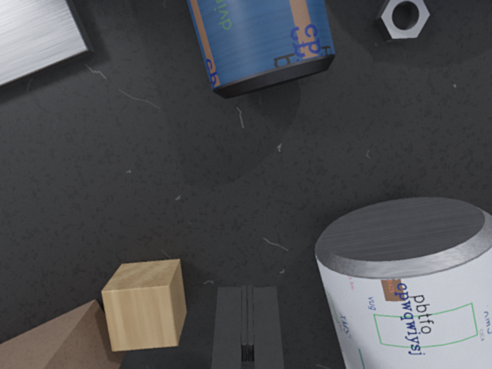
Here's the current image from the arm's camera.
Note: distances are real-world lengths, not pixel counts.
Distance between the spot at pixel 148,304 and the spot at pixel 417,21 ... 180 millimetres
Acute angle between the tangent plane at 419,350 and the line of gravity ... 67 deg
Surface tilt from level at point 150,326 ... 0 deg
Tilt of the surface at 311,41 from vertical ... 57 deg
